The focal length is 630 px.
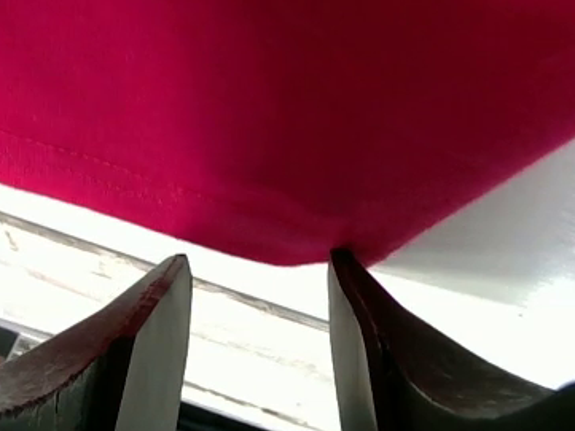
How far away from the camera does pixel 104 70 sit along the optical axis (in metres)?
0.10

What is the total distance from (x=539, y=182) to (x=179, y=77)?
2.22 inches

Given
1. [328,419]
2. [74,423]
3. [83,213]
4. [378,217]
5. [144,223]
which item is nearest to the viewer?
[74,423]

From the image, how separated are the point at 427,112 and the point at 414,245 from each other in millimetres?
51

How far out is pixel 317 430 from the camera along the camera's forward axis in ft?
2.17

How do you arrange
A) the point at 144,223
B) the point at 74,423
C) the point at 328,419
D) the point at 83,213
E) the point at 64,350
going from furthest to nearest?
the point at 328,419 > the point at 83,213 > the point at 144,223 > the point at 64,350 > the point at 74,423

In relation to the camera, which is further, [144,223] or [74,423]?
[144,223]

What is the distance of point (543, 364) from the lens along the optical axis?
0.19 meters

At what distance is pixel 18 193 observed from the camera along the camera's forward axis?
0.19 meters

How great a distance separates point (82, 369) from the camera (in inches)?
3.13

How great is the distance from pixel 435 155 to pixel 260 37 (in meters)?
0.03

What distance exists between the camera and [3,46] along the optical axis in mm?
99

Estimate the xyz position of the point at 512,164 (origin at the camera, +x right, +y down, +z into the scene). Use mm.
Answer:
(32, -7, 91)

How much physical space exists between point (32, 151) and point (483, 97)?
0.09 meters

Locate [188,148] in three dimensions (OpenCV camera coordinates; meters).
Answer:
(-0.018, -0.012, 0.114)

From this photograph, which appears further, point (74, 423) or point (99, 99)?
point (99, 99)

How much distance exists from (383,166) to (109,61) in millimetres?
46

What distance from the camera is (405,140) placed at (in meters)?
0.09

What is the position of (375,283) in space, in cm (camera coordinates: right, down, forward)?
(1.6, 1.3, 11.9)

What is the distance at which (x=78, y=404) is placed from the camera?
0.07 m

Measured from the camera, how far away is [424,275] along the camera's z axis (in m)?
0.15

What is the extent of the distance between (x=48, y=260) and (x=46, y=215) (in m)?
0.07

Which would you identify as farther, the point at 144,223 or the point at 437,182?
the point at 144,223
